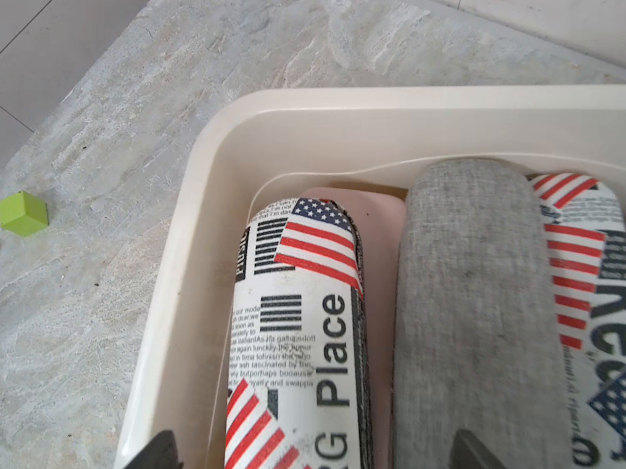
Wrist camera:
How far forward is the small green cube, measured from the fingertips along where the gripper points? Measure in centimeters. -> 29.5 cm
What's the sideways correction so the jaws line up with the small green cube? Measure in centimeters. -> Left 31.2 cm
